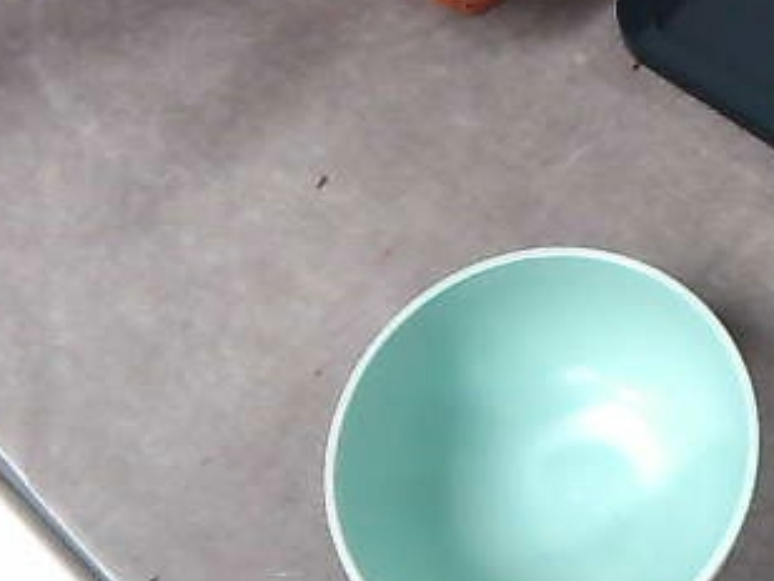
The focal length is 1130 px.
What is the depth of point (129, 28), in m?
0.469
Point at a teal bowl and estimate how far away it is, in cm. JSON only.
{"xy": [544, 459], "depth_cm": 35.1}
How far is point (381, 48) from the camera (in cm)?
43.1
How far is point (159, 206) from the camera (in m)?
0.433
